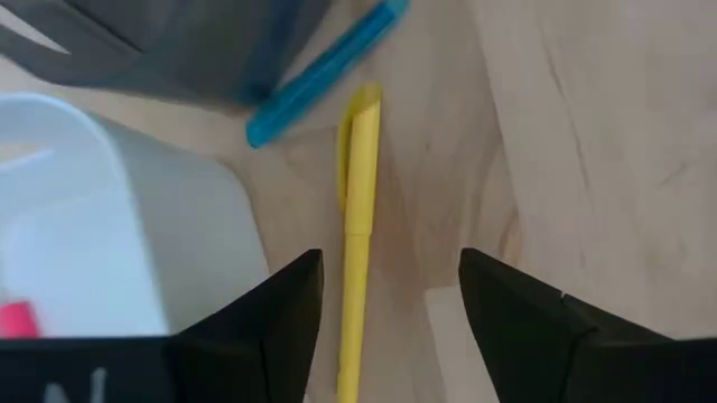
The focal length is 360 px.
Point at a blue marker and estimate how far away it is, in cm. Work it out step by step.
Position in the image: (325, 73)
Endpoints: (316, 58), (337, 82)
Size in pixels = √((337 - 316)² + (82 - 58)²) = 32 px
Physical size ≈ 1.3 cm
Distance = focal length × physical size / size in pixels = 360 × 1.3 / 32 = 14.6 cm
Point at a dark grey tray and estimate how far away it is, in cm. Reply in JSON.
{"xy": [168, 45], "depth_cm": 8.7}
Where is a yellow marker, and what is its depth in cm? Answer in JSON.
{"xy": [357, 224], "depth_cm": 15.1}
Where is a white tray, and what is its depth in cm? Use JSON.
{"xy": [112, 224], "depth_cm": 16.8}
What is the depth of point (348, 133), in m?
0.158
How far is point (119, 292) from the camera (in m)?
0.169
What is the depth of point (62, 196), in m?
0.166
